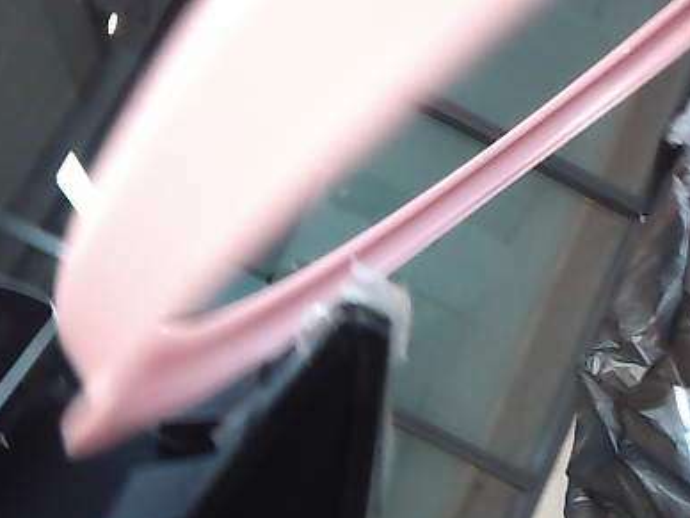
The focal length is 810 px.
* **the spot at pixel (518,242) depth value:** 3.038 meters
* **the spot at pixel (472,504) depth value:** 2.835 meters
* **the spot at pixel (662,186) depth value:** 0.233 meters
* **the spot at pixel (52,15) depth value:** 3.252 meters
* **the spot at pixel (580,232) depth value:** 3.084 meters
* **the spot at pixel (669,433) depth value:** 0.183 meters
